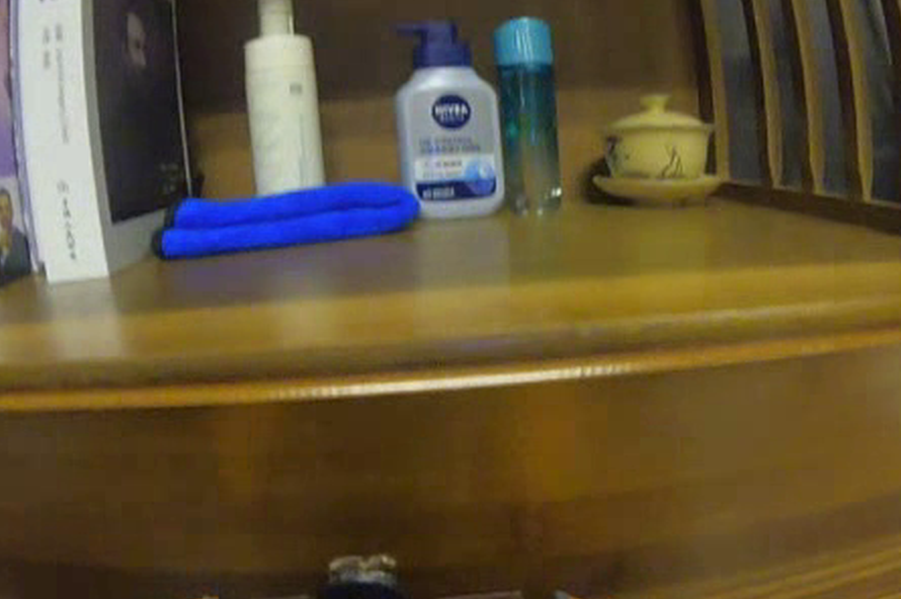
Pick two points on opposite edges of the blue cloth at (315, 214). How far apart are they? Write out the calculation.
Real size ≈ 13.5 cm
Edge pixels: (161, 231), (418, 203)
Apparent size = √((418 - 161)² + (231 - 203)²) = 259 px
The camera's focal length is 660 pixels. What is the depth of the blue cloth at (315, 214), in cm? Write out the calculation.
Depth = focal length · real size / apparent size = 660 · 13.5 / 259 = 34.4 cm
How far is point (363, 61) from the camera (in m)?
0.462
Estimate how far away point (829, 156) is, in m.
0.321
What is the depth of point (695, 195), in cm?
40.1
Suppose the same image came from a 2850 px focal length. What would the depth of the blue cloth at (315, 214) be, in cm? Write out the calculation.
Depth = focal length · real size / apparent size = 2850 · 13.5 / 259 = 148.6 cm
